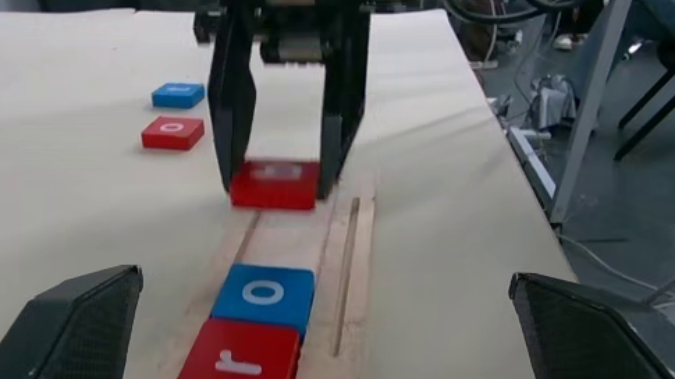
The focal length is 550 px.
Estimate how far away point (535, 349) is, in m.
0.10
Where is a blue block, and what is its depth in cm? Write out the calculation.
Pixel: (270, 296)
Opposite edges: (223, 286), (310, 304)
Apparent size = √((310 − 223)² + (304 − 286)²) = 89 px
True size ≈ 3.2 cm
Distance = focal length × true size / apparent size = 550 × 3.2 / 89 = 19.8 cm
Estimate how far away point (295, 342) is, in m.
0.17
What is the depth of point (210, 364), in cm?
16.0
